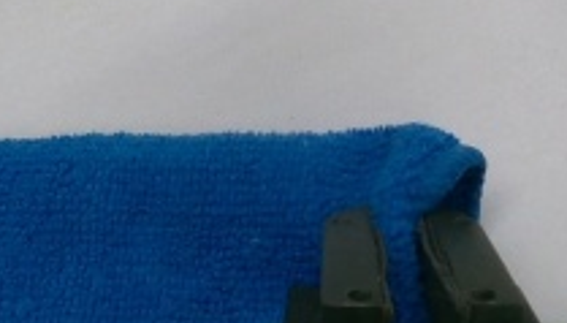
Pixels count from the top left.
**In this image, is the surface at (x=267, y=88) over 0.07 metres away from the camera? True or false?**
True

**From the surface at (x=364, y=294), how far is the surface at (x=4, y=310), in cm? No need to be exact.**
Straight line: 6 centimetres.

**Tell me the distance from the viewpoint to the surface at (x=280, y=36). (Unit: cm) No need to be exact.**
15 centimetres or so.

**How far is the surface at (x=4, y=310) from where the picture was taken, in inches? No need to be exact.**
The depth is 4 inches.

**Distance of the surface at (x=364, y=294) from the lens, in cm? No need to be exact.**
8 centimetres, roughly.

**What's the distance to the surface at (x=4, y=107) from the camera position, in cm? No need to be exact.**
Approximately 15 centimetres.

